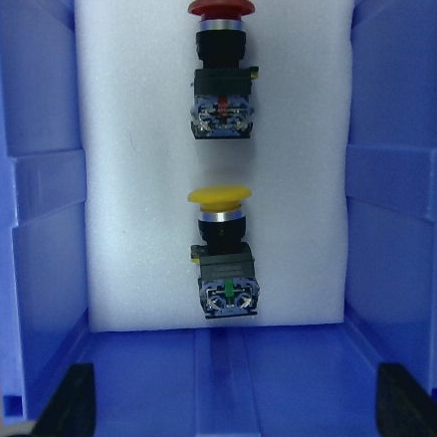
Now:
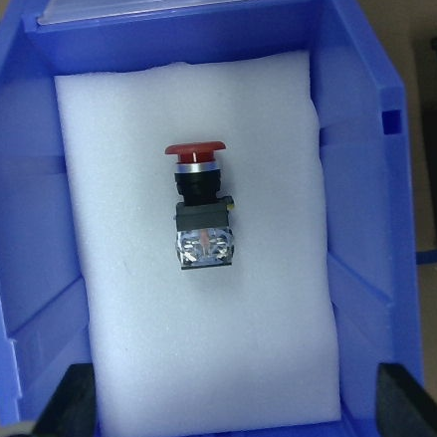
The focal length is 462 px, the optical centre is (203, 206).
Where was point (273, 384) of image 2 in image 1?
[276, 280]
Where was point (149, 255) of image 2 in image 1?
[158, 131]
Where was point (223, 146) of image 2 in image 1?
[252, 9]
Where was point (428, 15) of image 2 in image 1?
out of view
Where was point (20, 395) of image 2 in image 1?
[16, 224]
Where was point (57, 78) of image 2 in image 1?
out of view
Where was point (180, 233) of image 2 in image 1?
[197, 99]
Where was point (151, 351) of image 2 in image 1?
[151, 236]
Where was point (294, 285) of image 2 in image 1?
[308, 176]
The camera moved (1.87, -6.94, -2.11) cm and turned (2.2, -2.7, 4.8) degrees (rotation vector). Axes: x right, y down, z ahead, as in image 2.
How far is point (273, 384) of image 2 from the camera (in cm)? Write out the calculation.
In image 1: (276, 280)
Lens distortion: small
With the camera's turn undone = (276, 280) rotated by (-2.2, 2.7, -4.8) degrees = (306, 292)
Disparity in y = 292 − 384 = -92 px
Pixels from centre = 292 − 206 = 86 px
Depth = (focal length × move down − pixels from centre × move ahead) / disparity = (462 × (-6.94) − 86 × (-2.11)) / (-92) = (-3206.28 − (-181.46)) / (-92) = -3024.82 / (-92) = 32.9 cm
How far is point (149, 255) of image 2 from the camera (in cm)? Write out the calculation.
In image 1: (158, 131)
Lens distortion: small
With the camera's turn undone = (158, 131) rotated by (-2.2, 2.7, -4.8) degrees = (175, 152)
Disparity in y = 152 − 255 = -103 px
Pixels from centre = 152 − 206 = -54 px
Depth = (focal length × move down − pixels from centre × move ahead) / disparity = (462 × (-6.94) − (-54) × (-2.11)) / (-103) = (-3206.28 − 113.94) / (-103) = -3320.22 / (-103) = 32.2 cm
